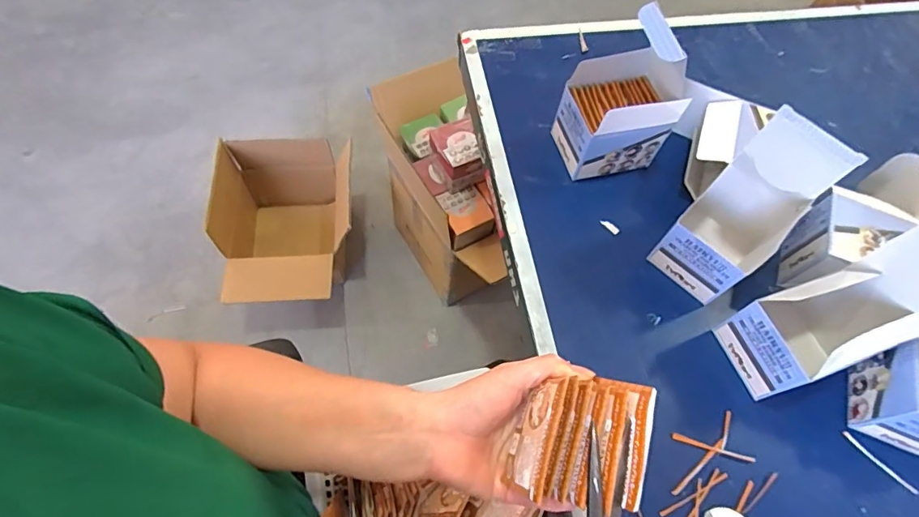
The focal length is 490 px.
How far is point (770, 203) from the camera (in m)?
0.43
